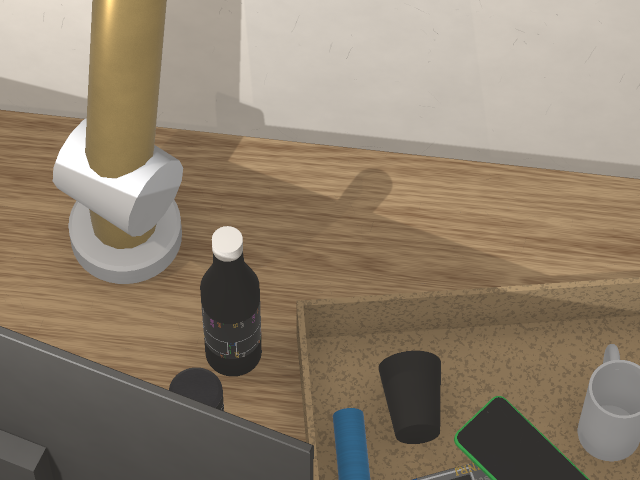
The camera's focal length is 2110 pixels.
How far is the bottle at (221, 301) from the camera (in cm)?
211.0
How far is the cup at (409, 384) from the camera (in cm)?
215.6
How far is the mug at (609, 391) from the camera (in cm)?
220.2
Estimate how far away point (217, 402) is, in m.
2.067
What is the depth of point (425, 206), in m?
2.340
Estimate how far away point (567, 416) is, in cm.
220.5
